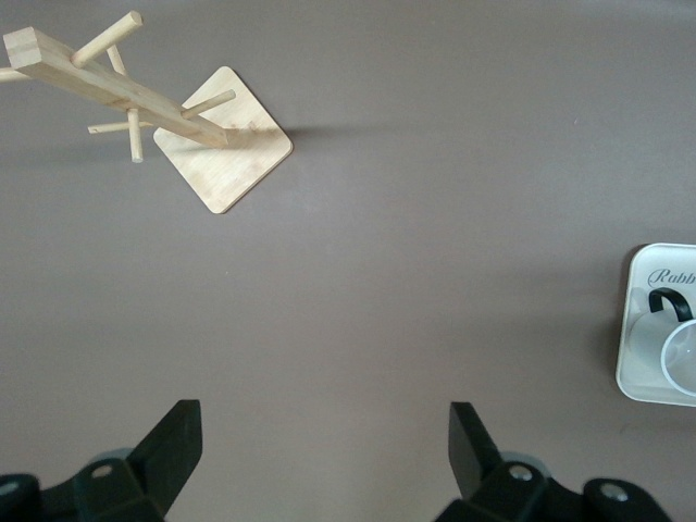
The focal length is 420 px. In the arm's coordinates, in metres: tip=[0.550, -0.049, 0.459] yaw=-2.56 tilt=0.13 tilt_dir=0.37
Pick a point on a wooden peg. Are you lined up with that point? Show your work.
Wooden peg: pixel (132, 22)
Spot straight below the gripper: (385, 288)
Offset right in the image ~ -0.155 m
Offset up in the image ~ 0.226 m
Image right, in the arm's axes = (cos(yaw), sin(yaw)) = (cos(-2.56), sin(-2.56)) = (-0.836, -0.549)
Image up, in the arm's axes = (-sin(yaw), cos(yaw)) = (0.549, -0.836)
Move = offset right * image right + offset up * image up = -0.155 * (-0.836, -0.549) + 0.226 * (0.549, -0.836) = (0.254, -0.104) m
Goal = tip + move = (0.550, -0.049) + (0.254, -0.104) = (0.804, -0.153) m
Length of the move = sqrt(0.254**2 + (-0.104)**2) = 0.274 m
Lined up (within 0.02 m)? 0.274 >= 0.02, so no
